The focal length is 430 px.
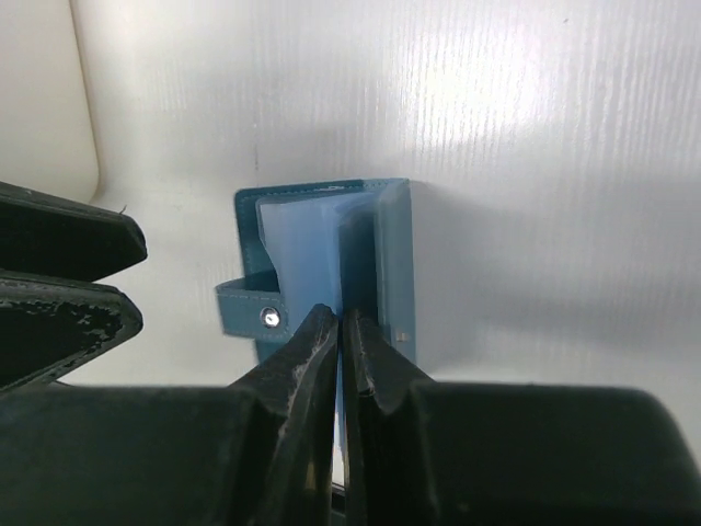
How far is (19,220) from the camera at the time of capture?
11.7cm

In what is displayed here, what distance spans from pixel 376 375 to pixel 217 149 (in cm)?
20.0

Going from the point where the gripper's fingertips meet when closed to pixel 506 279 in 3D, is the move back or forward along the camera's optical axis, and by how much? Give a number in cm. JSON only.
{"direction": "forward", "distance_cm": 5.1}

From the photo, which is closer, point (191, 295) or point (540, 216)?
point (540, 216)

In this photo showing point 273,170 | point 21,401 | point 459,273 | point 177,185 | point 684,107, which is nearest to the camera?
point 21,401

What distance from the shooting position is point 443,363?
221mm

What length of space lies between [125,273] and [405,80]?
22.4 centimetres

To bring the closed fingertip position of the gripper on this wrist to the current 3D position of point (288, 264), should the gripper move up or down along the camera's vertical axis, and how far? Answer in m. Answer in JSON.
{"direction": "up", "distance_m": 0.019}

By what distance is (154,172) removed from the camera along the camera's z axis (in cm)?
26.4

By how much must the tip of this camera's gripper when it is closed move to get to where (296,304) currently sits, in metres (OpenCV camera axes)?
(-0.019, -0.004, 0.015)

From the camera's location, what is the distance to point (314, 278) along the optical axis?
155 mm

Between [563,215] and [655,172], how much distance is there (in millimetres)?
36

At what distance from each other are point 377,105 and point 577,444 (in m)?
0.196

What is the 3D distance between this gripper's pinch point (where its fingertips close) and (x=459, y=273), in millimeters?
81

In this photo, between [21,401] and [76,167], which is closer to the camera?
[21,401]

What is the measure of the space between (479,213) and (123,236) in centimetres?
14.6

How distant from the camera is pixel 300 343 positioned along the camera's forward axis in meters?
0.101

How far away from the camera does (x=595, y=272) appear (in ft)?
0.609

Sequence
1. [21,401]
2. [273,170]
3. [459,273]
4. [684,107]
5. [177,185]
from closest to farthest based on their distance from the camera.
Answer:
[21,401] < [684,107] < [459,273] < [273,170] < [177,185]

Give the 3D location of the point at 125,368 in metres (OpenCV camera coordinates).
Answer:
(-0.167, 0.075, 0.313)

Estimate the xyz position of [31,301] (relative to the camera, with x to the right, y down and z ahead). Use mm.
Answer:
(-71, 8, 93)

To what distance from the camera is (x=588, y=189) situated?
0.589 feet

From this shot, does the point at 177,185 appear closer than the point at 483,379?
No

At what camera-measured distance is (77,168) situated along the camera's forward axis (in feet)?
0.877

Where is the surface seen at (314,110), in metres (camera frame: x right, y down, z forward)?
(-0.019, -0.079, 0.216)

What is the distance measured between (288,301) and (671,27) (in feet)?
0.578

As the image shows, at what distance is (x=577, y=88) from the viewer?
0.173 m
